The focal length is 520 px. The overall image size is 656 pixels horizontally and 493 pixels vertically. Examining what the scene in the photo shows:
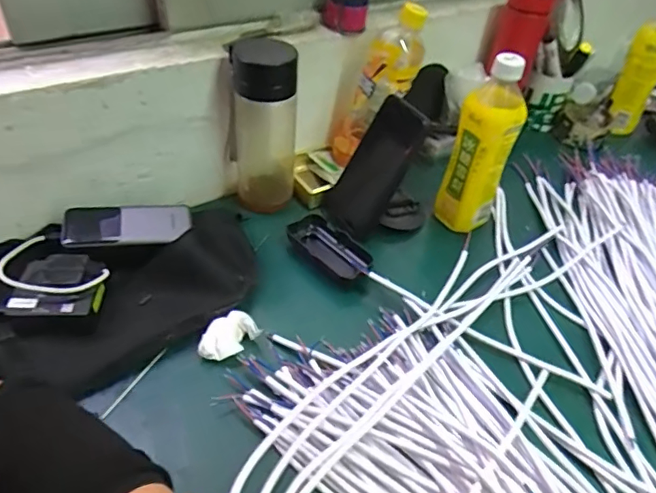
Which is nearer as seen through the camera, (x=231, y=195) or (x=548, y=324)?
(x=548, y=324)

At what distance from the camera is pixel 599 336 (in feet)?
1.818

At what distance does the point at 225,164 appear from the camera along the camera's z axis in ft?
2.202

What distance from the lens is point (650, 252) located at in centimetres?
62.8

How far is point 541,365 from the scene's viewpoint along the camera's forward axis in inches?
20.31

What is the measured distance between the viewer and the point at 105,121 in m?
0.555

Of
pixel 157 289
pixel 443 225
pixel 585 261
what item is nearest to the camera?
pixel 157 289

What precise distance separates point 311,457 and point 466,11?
65.7cm

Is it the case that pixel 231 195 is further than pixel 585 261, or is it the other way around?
pixel 231 195

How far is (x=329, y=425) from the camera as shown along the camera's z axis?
435 millimetres

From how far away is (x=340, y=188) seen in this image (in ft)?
2.236

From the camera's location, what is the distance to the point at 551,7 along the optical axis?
2.329 feet

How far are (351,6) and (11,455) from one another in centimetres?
57.2

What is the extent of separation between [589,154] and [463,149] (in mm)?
318

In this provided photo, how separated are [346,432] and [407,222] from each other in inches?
13.23

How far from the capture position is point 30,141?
0.524m

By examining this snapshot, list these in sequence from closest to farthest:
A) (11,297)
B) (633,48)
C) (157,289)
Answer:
(11,297)
(157,289)
(633,48)

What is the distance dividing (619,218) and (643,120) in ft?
1.110

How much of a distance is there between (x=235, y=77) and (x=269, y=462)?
15.31 inches

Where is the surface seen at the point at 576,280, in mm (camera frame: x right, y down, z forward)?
(290, 39, 601)

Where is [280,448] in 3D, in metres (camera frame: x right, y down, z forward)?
(-0.039, 0.166, 0.423)

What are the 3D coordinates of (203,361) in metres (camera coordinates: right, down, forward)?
(-0.120, 0.112, 0.500)

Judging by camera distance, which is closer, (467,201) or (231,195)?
(467,201)
